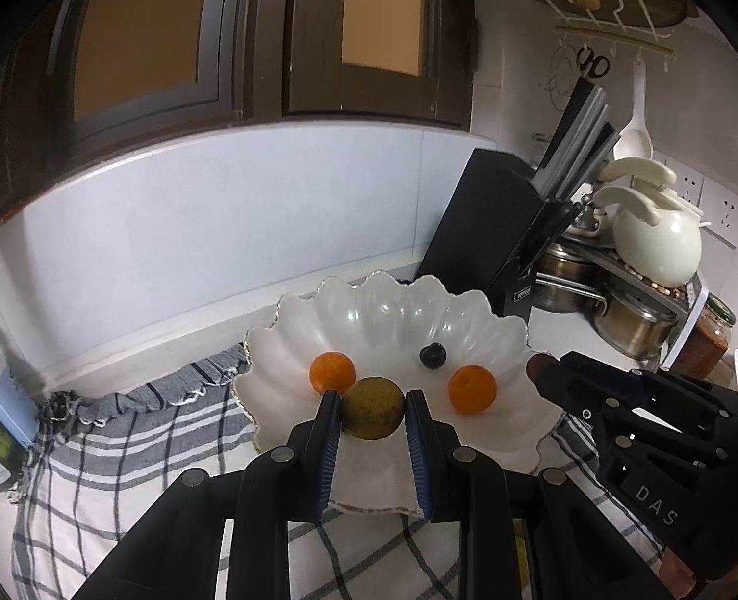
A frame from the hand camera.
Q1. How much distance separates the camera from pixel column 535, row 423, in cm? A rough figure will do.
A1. 21 centimeters

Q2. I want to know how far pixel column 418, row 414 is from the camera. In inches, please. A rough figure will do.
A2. 4 inches

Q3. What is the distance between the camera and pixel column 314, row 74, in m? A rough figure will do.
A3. 0.31 meters

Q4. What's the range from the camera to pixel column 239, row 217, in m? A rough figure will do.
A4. 0.30 meters

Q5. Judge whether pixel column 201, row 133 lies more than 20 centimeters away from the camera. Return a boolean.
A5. true

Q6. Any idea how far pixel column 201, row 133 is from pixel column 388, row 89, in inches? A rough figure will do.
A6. 11 inches

